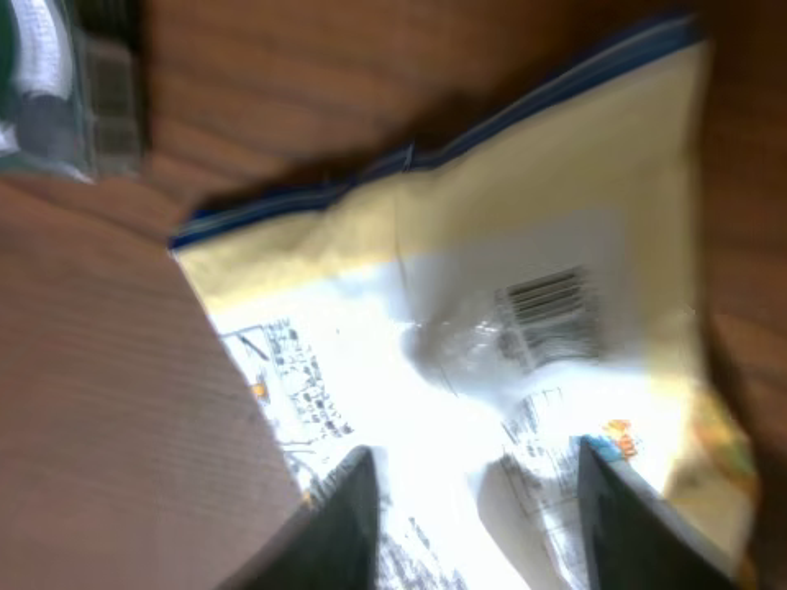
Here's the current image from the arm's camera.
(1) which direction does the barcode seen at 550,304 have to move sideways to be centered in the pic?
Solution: left
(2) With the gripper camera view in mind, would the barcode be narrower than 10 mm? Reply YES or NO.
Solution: NO
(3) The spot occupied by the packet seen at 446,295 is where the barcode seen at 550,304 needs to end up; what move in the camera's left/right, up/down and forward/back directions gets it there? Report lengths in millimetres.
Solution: 26 mm left / 2 mm up / 1 mm forward
